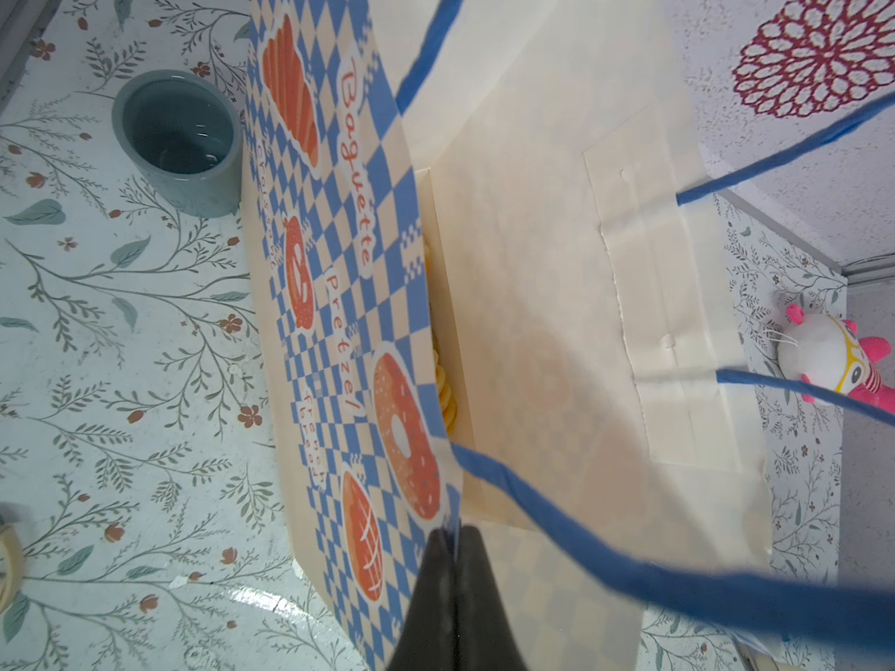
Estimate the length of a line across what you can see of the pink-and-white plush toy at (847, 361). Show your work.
True span ≈ 8.1 cm
Opposite edges: (837, 391), (856, 335)
Apparent span = √((856 - 837)² + (391 - 335)²) = 59 px
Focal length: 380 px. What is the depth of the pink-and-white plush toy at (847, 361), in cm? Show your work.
Depth = focal length · true span / apparent span = 380 · 8.1 / 59 = 52.2 cm
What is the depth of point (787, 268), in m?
0.633
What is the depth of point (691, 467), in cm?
16.9
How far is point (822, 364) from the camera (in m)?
0.526
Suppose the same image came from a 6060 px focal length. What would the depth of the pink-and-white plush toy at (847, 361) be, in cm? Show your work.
Depth = focal length · true span / apparent span = 6060 · 8.1 / 59 = 832.0 cm
